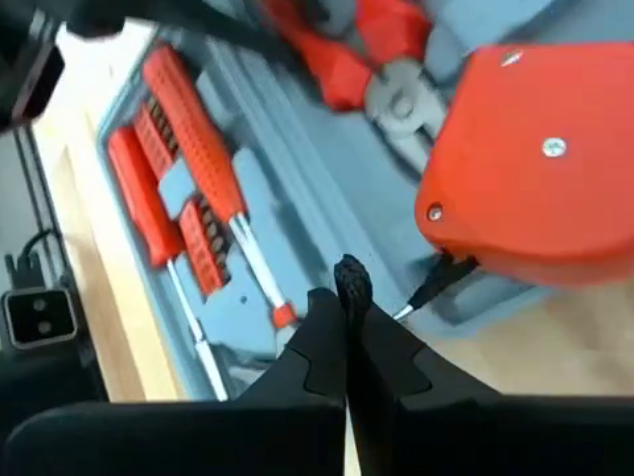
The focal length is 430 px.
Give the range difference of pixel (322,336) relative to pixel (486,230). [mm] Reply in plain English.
About -32 mm.
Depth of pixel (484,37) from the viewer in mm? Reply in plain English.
The depth is 130 mm.
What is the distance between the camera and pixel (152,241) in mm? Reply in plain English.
Roughly 238 mm.
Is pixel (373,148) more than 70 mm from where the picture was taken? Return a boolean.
true
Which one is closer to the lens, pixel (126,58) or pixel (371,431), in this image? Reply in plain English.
Pixel (371,431) is nearer the lens.
